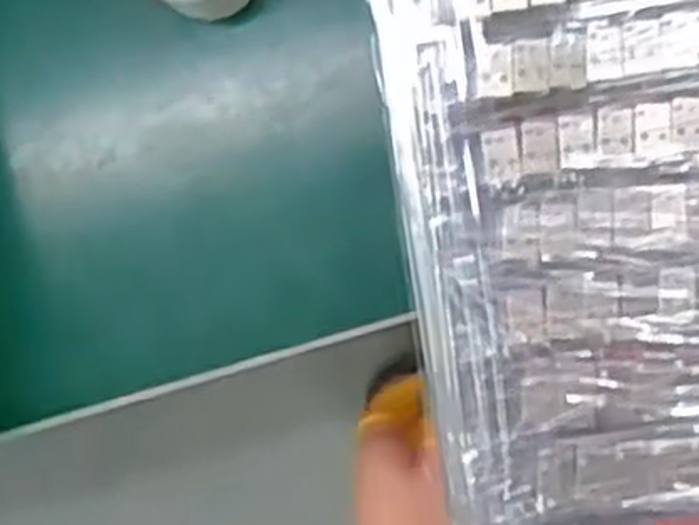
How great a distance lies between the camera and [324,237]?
1.537ft

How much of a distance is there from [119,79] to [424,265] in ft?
0.538

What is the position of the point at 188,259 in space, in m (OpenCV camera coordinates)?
(-0.067, -0.001, 0.471)

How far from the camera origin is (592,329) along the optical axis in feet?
1.276

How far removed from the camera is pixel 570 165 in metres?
0.386

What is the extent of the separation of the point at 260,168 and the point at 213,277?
0.049 metres

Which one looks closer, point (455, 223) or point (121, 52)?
point (455, 223)

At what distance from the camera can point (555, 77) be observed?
38.3 cm

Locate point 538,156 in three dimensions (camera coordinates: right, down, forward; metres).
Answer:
(0.064, -0.036, 0.386)

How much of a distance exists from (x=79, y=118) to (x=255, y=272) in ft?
0.327

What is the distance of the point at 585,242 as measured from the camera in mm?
388

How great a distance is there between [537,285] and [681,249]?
0.162 ft

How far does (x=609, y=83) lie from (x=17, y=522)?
3.424 feet

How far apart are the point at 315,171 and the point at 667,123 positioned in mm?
148

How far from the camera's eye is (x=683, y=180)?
0.384m

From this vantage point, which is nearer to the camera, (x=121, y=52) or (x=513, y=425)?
(x=513, y=425)

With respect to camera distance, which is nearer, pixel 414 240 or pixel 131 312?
pixel 414 240

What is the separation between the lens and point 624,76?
1.256 feet

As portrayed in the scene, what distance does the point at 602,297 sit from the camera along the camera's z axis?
0.388 meters

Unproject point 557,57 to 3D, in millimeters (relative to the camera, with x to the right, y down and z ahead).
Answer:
(70, -69, 383)

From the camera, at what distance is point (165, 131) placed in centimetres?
47.0
